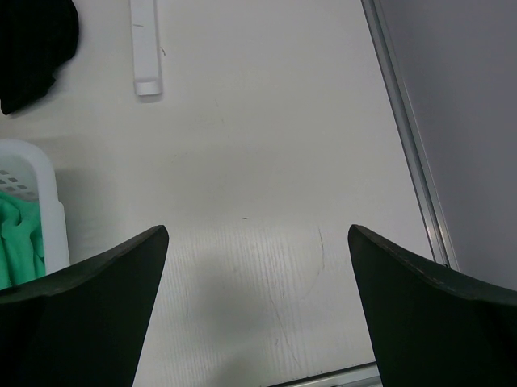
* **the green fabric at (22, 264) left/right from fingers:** 20.4 cm left
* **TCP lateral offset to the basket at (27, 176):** 21.4 cm left
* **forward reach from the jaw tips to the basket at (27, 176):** 11.7 cm
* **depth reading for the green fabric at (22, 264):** 26.9 cm
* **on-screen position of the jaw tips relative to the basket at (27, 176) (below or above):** below
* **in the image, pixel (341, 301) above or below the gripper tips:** below
